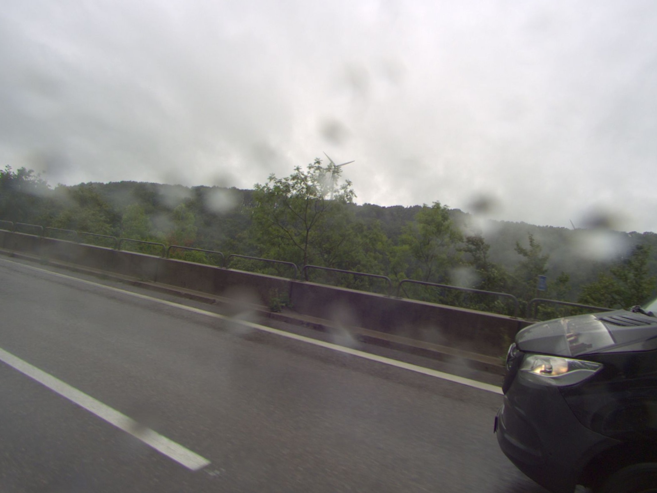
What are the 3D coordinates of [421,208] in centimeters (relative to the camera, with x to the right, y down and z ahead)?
(431, -168, 1848)

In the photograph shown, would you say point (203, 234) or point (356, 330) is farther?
point (203, 234)

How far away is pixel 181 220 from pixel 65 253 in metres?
20.6

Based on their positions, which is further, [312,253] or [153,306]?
[312,253]

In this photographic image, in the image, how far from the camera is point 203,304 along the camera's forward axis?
32.3 feet

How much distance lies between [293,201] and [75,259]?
804cm

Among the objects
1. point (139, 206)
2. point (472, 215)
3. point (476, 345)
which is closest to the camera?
point (476, 345)

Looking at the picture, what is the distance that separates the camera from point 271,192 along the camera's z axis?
51.4 feet

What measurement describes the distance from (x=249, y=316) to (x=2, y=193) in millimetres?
29670

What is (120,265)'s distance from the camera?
1324cm

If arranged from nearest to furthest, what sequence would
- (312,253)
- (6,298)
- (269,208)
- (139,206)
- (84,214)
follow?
(6,298)
(269,208)
(312,253)
(84,214)
(139,206)

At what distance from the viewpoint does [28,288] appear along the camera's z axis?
9069 mm

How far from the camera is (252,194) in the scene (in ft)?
51.2

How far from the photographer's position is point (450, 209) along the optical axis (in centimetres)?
1749

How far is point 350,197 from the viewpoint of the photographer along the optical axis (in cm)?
1662

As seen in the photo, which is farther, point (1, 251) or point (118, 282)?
point (1, 251)

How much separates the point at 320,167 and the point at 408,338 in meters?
9.85

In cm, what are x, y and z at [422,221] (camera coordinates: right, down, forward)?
(409, -104, 1736)

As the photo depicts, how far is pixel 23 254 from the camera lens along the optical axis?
15399 millimetres

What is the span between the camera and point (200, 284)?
11.2 m

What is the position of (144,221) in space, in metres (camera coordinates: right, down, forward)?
(-12.43, -1.60, 28.08)

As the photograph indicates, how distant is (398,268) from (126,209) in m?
24.8

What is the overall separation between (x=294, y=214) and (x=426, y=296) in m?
6.37
